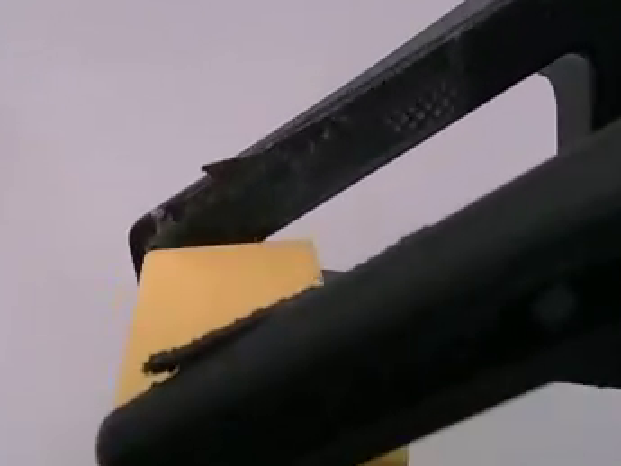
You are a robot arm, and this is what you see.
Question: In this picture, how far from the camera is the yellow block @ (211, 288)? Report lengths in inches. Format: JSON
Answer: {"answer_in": 3.2}

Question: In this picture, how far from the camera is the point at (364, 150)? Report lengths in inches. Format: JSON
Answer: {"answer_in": 3.5}

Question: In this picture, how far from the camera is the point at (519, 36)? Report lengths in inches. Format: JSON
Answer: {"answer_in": 3.5}

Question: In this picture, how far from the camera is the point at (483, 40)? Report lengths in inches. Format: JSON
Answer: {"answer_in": 3.4}

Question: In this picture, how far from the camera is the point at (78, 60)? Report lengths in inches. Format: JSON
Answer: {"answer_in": 14.4}

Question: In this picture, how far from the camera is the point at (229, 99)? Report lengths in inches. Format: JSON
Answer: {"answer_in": 14.6}

